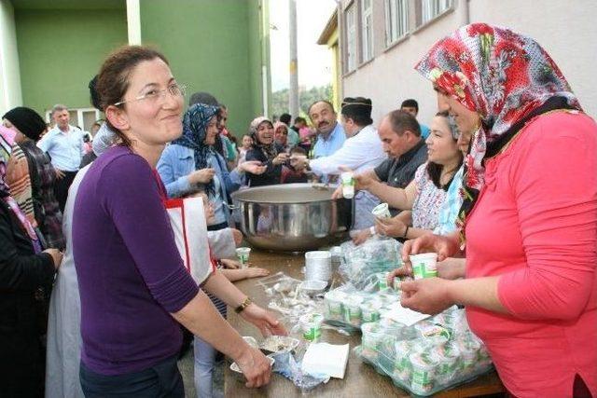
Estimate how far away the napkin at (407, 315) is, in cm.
144.2
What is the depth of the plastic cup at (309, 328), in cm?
156.3
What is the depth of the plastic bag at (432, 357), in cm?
125.6
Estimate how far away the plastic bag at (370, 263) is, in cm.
209.0
